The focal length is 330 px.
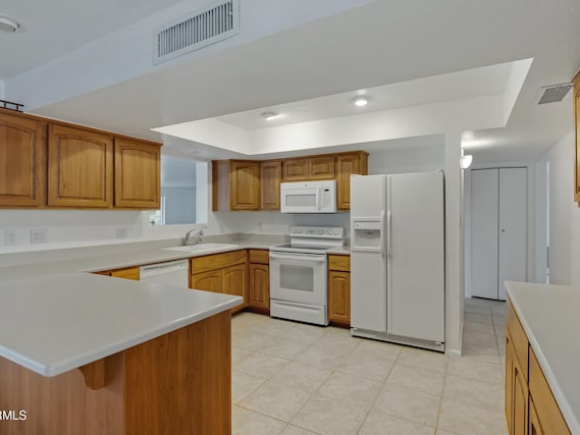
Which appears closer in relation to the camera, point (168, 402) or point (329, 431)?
point (168, 402)

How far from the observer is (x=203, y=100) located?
224 centimetres

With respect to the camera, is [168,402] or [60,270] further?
[60,270]

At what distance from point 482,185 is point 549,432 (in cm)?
443

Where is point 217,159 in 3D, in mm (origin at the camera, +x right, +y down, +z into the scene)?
(-990, -791, 4500)

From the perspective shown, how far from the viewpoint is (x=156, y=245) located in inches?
146

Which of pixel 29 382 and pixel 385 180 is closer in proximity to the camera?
pixel 29 382

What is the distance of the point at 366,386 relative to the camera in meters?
2.51

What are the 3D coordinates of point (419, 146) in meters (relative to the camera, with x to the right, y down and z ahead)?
(1.46, -0.81, 3.81)

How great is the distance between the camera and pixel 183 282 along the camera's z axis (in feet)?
10.9

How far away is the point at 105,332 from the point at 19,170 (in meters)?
2.09

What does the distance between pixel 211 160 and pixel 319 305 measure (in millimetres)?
2420

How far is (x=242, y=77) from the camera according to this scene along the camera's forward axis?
1869 millimetres

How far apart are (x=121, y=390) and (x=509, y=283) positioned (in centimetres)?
217

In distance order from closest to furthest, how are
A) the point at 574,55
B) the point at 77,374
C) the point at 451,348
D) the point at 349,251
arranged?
1. the point at 77,374
2. the point at 574,55
3. the point at 451,348
4. the point at 349,251

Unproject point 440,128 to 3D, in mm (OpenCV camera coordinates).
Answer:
(1420, -837, 3181)

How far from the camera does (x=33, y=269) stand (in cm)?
241

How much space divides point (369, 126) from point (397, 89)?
0.68m

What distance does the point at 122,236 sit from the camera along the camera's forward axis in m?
3.35

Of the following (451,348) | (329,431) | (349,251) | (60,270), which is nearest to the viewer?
(329,431)

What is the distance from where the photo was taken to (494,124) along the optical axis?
9.55ft

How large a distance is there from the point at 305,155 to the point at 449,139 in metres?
1.65

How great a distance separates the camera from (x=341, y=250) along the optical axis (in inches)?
152
